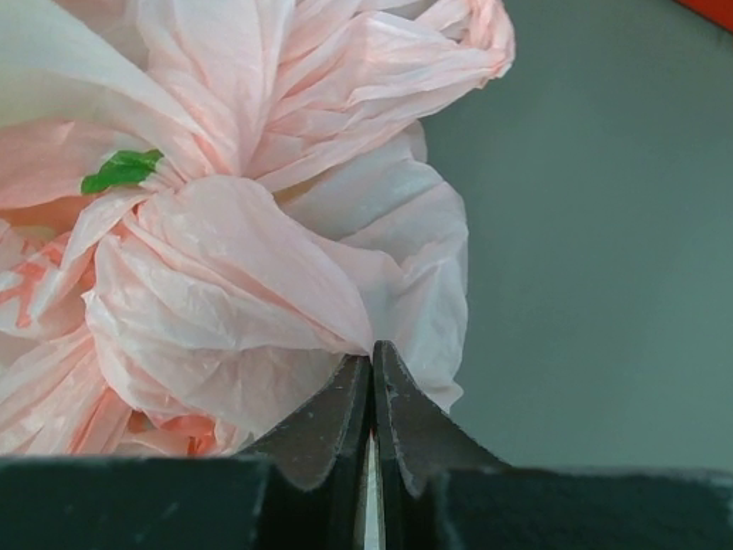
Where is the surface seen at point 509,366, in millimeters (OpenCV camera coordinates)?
(80, 51, 306)

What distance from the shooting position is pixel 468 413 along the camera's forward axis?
0.303 metres

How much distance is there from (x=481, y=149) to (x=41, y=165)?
205 mm

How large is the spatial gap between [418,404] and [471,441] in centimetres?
1.7

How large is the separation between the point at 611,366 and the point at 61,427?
0.281 metres

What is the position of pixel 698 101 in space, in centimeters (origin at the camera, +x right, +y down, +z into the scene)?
(19.8, -10.4, 32.2)

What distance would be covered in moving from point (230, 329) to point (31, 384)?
0.222ft

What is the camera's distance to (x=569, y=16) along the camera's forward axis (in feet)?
0.986

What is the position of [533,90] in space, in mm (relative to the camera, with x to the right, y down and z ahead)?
(91, -101, 298)

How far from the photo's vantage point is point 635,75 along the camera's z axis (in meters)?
0.312

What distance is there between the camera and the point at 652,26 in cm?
31.2

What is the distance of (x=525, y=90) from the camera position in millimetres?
297

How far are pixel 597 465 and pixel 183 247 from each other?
0.926 ft

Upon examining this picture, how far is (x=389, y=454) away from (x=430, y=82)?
16.0 cm

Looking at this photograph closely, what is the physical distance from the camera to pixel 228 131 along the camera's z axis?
6.29 inches

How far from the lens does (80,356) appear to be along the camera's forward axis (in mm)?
167

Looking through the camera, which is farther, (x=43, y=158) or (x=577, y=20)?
(x=577, y=20)

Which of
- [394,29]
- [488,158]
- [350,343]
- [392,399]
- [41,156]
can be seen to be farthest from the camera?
[488,158]

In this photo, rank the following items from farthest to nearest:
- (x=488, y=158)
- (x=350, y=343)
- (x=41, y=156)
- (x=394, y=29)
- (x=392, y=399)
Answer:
(x=488, y=158) → (x=394, y=29) → (x=41, y=156) → (x=350, y=343) → (x=392, y=399)

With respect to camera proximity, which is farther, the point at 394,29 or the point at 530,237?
the point at 530,237

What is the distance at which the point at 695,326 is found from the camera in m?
0.332

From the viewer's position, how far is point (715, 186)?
329 millimetres

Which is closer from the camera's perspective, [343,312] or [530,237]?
[343,312]
